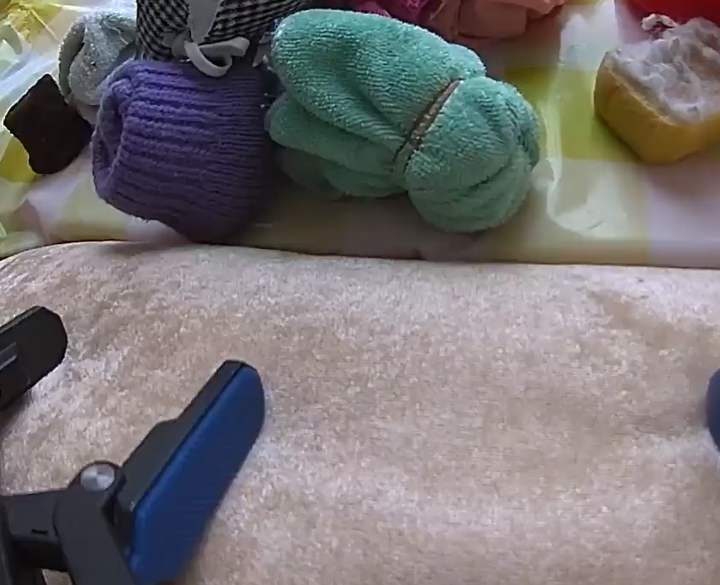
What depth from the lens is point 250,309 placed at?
0.529ft

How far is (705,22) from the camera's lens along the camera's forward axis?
0.161 meters

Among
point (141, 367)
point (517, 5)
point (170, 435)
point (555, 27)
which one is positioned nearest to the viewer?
point (170, 435)

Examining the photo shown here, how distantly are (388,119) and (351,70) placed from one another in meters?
0.020

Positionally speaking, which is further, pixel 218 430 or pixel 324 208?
pixel 324 208

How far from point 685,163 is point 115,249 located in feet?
0.761

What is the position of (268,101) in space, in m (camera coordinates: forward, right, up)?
(0.183, -0.036, 0.068)

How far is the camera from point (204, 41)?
0.556ft

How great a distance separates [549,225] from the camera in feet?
0.567

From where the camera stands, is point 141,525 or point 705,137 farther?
point 705,137

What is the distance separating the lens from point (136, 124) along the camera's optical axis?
0.158 meters

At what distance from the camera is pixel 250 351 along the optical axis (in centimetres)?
14.9

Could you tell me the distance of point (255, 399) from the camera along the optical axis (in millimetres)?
128

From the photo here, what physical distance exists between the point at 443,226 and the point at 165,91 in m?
0.107

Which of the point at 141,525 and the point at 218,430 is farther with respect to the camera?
the point at 218,430

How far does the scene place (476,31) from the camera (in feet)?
0.712

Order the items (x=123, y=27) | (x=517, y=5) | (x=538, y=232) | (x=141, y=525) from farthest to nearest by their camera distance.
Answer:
(x=123, y=27) > (x=517, y=5) > (x=538, y=232) > (x=141, y=525)

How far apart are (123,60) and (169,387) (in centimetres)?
22.0

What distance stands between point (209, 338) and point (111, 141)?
79mm

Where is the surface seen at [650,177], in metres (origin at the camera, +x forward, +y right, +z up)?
(0.169, 0.106, 0.041)

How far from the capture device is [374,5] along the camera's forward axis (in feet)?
0.645

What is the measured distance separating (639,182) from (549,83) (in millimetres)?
66

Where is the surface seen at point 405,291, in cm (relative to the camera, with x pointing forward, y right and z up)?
(15.7, 1.3, 0.0)
